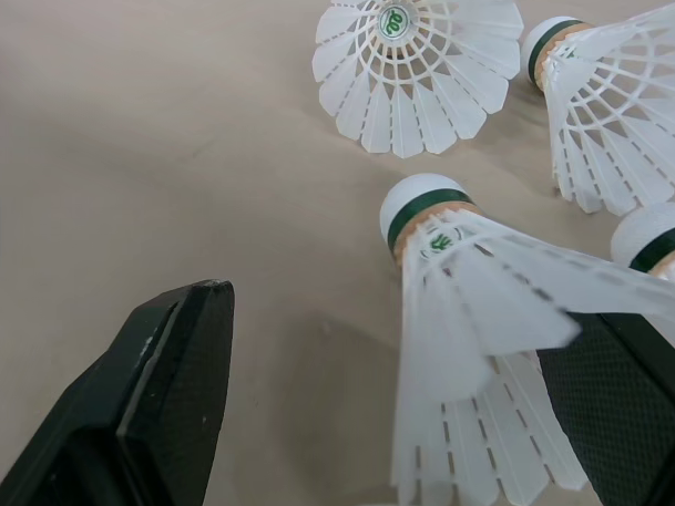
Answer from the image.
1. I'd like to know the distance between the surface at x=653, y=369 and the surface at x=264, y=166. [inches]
Around 5 inches.
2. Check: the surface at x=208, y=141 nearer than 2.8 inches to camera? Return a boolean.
False
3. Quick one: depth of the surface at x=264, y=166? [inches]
Around 6 inches.
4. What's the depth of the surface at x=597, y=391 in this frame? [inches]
Around 3 inches.
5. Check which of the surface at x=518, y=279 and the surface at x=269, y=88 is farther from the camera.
The surface at x=269, y=88.
